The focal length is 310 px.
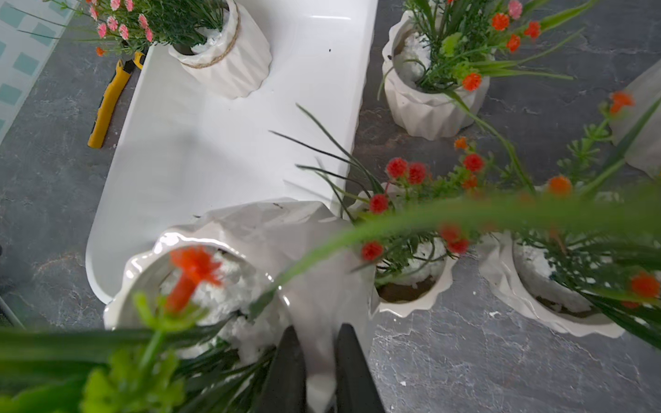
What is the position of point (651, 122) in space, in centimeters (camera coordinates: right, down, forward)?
(22.4, -5.5, 21.8)

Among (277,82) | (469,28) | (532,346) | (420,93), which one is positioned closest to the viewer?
(469,28)

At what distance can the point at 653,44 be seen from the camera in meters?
0.262

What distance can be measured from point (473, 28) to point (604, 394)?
0.264 m

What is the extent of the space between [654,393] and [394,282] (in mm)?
200

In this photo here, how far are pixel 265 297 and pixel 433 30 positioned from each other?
20.8 cm

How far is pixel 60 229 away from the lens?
0.419m

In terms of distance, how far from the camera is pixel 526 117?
0.928 feet

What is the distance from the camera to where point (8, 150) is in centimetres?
47.7

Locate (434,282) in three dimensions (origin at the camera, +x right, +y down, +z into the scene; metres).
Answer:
(0.069, 0.046, 0.214)

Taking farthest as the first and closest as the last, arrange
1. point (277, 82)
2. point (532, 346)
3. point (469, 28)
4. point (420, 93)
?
1. point (277, 82)
2. point (532, 346)
3. point (420, 93)
4. point (469, 28)

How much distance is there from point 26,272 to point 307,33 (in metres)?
0.483

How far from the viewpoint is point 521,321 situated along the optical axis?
26.5 cm

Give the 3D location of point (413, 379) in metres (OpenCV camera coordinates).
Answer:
(0.070, 0.136, 0.281)

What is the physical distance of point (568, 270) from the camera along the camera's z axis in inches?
7.60

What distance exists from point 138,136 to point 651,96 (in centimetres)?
44.9

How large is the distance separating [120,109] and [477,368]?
51.3 centimetres

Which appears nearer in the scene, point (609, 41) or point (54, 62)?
point (609, 41)

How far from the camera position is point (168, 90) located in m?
0.347

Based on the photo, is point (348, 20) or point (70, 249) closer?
point (348, 20)

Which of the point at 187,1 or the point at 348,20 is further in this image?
the point at 348,20

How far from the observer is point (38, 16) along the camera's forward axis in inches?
20.05

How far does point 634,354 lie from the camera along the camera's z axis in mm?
244
